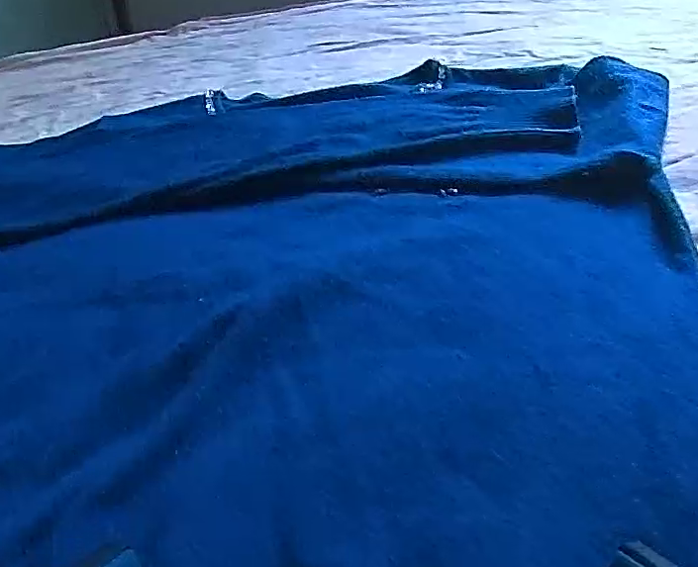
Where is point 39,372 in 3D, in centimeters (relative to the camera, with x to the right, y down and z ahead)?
(-12.5, 3.3, 28.0)

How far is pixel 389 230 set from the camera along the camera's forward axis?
1.068 feet

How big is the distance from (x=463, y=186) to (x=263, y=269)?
108 millimetres

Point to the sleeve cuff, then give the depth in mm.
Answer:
[568,112], 392 mm

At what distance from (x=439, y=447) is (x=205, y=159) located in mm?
268

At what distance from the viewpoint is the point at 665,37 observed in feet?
1.774

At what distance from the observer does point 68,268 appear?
35.3 cm

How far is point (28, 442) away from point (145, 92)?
45.5 cm

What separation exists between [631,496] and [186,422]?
14.1cm

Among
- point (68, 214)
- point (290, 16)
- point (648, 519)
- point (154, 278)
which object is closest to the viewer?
point (648, 519)

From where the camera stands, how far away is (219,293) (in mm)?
299

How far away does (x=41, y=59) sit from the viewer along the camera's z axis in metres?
0.890

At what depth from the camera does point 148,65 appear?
2.363ft

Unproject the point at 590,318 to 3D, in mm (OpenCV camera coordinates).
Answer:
(82, 11, 244)

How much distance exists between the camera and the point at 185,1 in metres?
1.710

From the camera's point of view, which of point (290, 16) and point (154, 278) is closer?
point (154, 278)

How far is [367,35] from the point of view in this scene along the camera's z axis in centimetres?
66.0

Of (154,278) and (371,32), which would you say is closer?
(154,278)
